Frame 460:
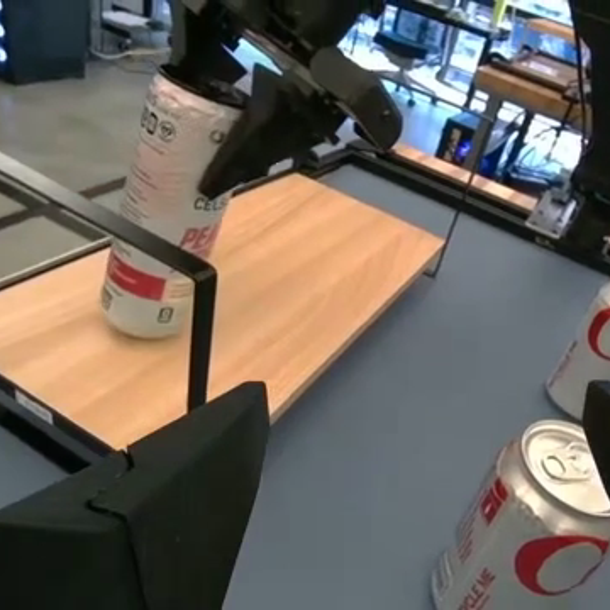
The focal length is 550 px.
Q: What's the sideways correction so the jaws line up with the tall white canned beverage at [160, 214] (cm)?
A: left: 12.9 cm
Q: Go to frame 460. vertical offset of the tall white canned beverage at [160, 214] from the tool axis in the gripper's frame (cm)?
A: up: 0.3 cm
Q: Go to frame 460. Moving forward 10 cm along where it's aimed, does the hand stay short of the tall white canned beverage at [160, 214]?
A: yep
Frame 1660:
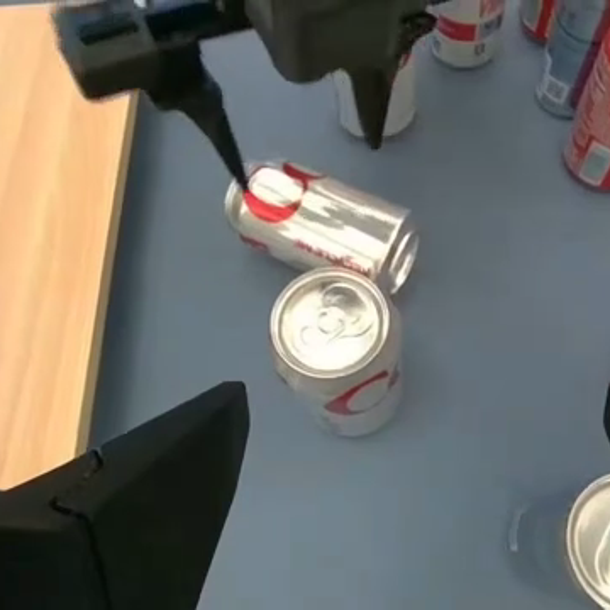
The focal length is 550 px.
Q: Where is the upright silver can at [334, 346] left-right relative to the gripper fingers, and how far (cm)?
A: left: 2.9 cm
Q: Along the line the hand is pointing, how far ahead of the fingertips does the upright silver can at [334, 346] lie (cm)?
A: 12.9 cm
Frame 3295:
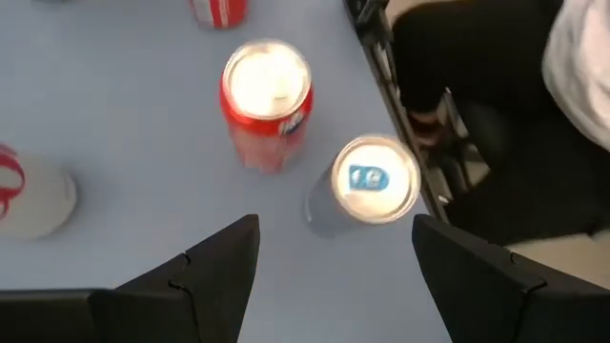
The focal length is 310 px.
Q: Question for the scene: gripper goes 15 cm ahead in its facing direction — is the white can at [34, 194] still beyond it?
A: nope
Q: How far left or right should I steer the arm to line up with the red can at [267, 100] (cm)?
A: left: 3.4 cm
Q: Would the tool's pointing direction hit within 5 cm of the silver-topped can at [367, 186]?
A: yep
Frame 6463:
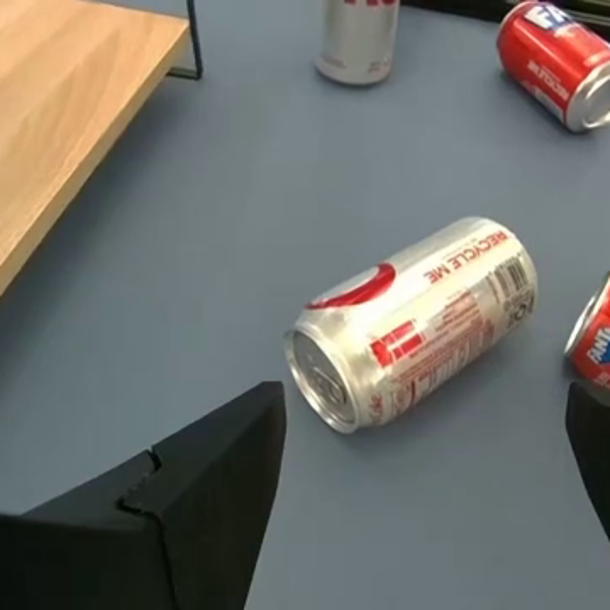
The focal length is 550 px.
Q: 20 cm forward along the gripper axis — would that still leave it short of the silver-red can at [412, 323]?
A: nope
